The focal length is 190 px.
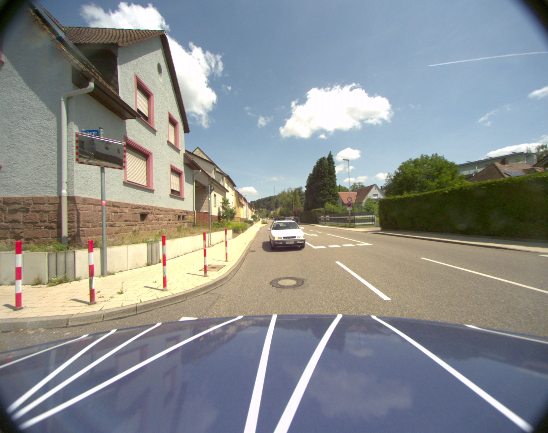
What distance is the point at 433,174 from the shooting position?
4605cm

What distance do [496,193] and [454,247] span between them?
3.13 m

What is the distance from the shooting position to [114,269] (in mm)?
5030

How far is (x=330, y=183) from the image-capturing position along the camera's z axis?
38533 millimetres

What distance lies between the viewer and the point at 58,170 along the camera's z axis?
196 inches

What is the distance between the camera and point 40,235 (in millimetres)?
5031

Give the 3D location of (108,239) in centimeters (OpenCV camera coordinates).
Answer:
(-538, 67, 622)

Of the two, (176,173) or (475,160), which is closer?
(176,173)

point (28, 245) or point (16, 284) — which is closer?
point (16, 284)

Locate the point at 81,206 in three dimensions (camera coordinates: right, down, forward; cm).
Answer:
(-538, -33, 533)

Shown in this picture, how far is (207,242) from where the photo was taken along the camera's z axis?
972 cm

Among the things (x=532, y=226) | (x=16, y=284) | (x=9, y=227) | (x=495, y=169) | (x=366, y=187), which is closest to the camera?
(x=16, y=284)

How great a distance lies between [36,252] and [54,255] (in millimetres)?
1504

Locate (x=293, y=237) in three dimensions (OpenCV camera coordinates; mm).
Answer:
(900, 939, 9441)

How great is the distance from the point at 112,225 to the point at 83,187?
1.46 m

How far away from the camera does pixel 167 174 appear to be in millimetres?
10228

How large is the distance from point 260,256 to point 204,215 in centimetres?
984

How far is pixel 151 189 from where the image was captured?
29.1ft

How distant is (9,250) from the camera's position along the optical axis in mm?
4939

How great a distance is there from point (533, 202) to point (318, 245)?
8.67 metres

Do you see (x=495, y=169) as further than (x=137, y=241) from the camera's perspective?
Yes

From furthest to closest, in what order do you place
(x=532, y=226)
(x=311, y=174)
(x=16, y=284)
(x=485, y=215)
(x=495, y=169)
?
1. (x=311, y=174)
2. (x=495, y=169)
3. (x=485, y=215)
4. (x=532, y=226)
5. (x=16, y=284)

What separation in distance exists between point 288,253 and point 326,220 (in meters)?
28.6
